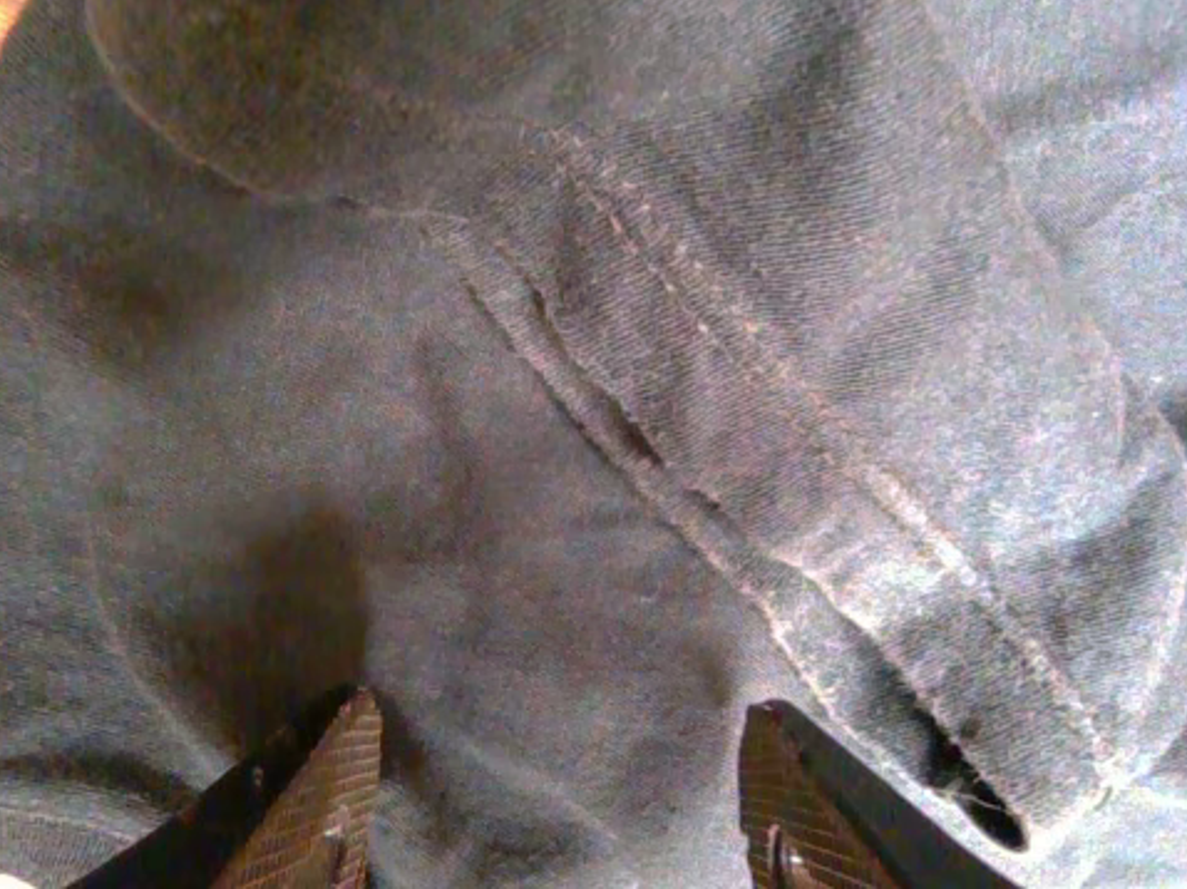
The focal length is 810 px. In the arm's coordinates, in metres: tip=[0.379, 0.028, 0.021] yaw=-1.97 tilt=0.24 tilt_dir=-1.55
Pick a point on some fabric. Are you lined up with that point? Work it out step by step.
Fabric: pixel (594, 368)
Going straight down, the gripper lands at: (525, 625)
Error right in the picture ≈ 0.009 m
Error up in the picture ≈ 0.038 m
Picture right, in the arm's axes = (cos(yaw), sin(yaw)) = (cos(-1.97), sin(-1.97)) = (-0.389, -0.921)
Picture up, in the arm's axes = (-sin(yaw), cos(yaw)) = (0.921, -0.389)
Move = error right · picture right + error up · picture up = 0.009 · (-0.389, -0.921) + 0.038 · (0.921, -0.389) = (0.031, -0.023) m
New position = tip + move = (0.379, 0.028) + (0.031, -0.023) = (0.410, 0.005) m
Length of the move = √(0.031² + (-0.023)²) = 0.039 m
Lined up (within 0.02 m)? 0.039 ≥ 0.02, so no
